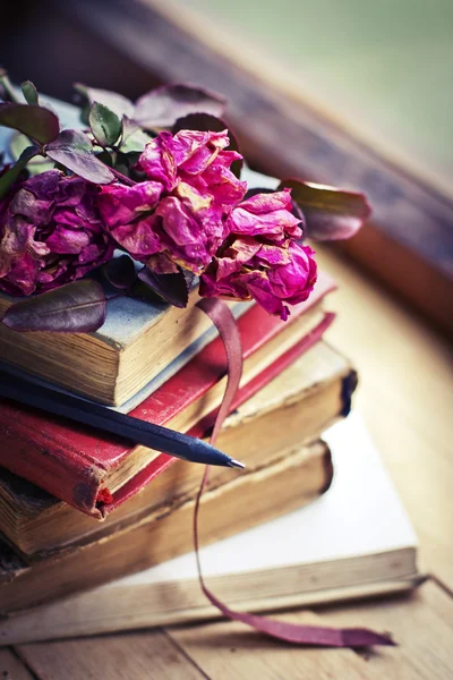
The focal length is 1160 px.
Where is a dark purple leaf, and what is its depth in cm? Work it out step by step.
Position in the image: (328, 210)
Opposite edges: (279, 188), (362, 223)
Size in pixels = √((362 − 279)² + (223 − 188)²) = 90 px
Real size ≈ 3.9 cm
Distance from the camera = focal length × real size ÷ size in pixels = 1160 × 3.9 ÷ 90 = 50.3 cm
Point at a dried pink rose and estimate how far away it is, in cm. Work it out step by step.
Position in the image: (176, 201)
Opposite edges: (135, 257), (225, 130)
Size in pixels = √((225 − 135)² + (257 − 130)²) = 156 px
Real size ≈ 5.4 cm
Distance from the camera = focal length × real size ÷ size in pixels = 1160 × 5.4 ÷ 156 = 40.2 cm
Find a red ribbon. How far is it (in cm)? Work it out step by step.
Position in the image: (248, 618)
Opposite edges: (201, 302), (302, 642)
Size in pixels = √((302 − 201)² + (642 − 302)²) = 355 px
Real size ≈ 14.6 cm
Distance from the camera = focal length × real size ÷ size in pixels = 1160 × 14.6 ÷ 355 = 47.7 cm
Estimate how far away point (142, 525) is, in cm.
47.2
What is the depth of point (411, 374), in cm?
62.4
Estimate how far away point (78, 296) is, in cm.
41.3
